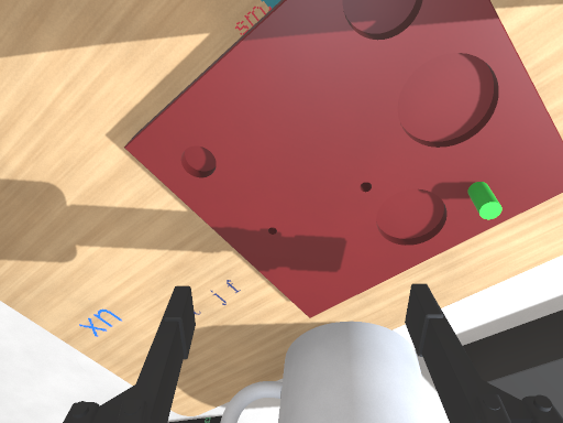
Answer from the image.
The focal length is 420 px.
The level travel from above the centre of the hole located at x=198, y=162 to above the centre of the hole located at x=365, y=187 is 3.0in.
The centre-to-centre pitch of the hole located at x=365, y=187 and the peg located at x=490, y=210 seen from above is 1.9in.
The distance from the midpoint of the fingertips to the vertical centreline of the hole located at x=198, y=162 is 2.6in.
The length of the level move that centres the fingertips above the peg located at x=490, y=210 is 3.3in.
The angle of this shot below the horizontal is 56°.
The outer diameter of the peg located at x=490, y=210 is 0.3in.
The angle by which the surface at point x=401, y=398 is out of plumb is 1°.
